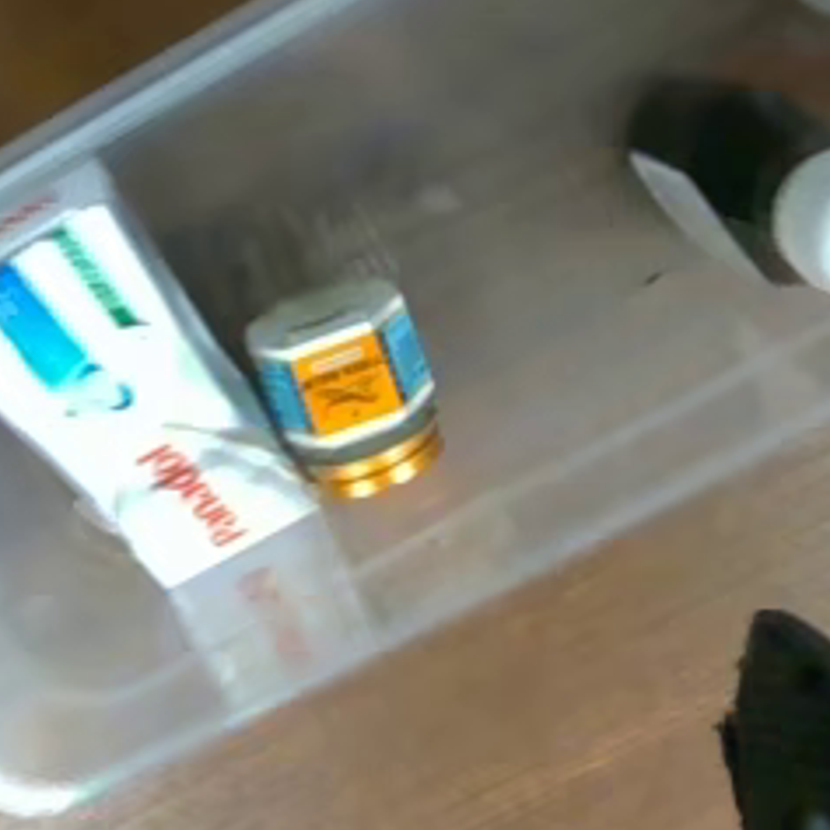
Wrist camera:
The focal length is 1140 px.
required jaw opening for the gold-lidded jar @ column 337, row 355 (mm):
43
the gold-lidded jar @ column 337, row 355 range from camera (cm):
29.6
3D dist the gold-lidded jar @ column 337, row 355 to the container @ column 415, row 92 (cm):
8.2
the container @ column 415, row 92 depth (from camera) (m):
0.327
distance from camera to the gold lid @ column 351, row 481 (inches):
12.2
